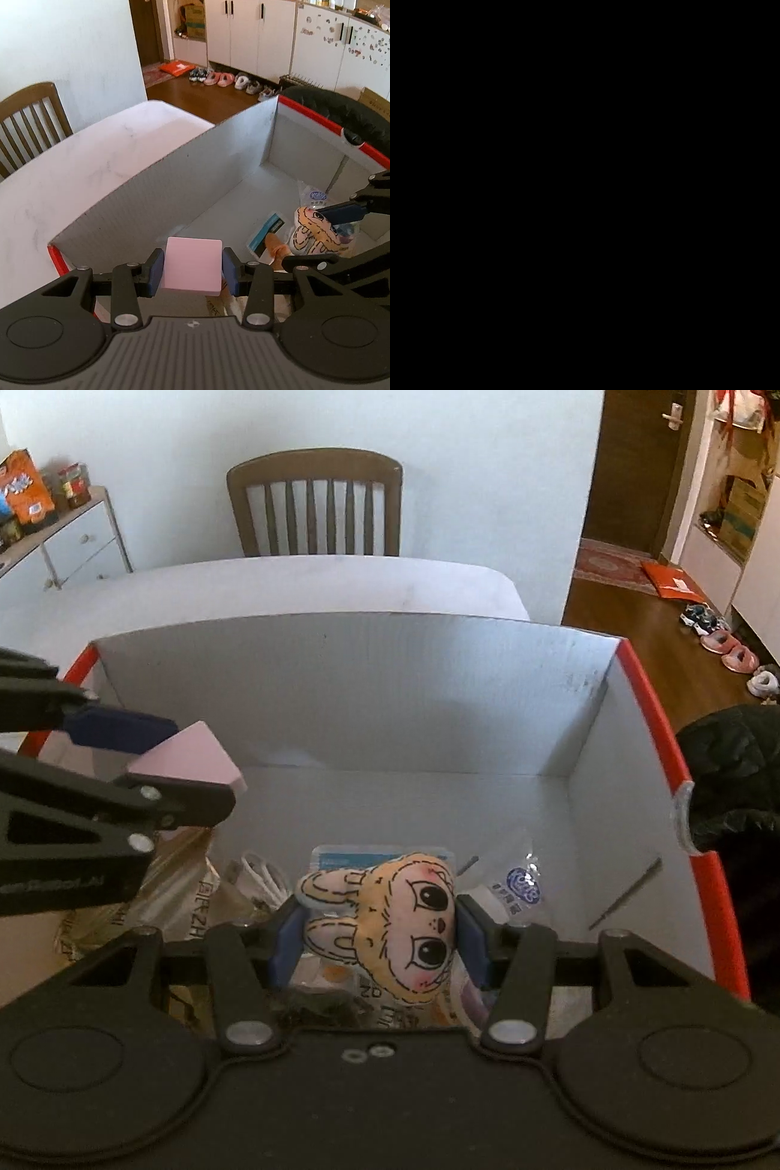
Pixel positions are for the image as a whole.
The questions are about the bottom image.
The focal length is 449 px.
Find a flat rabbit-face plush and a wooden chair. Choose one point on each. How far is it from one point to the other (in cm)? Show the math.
Flat rabbit-face plush: at (392, 924), depth: about 12.6 cm
Wooden chair: at (315, 505), depth: about 95.1 cm
Offset across the image: about 80.6 cm
Depth offset = 95.1 - 12.6 = 82.5 cm
Total distance = sqrt(offset across the image^2 + depth offset^2) = sqrt(80.6^2 + 82.5^2) = 115.3 cm
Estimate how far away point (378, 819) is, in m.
0.26
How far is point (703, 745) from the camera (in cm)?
37.9
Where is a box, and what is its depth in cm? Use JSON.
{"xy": [657, 726], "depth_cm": 15.3}
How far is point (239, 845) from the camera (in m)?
0.25
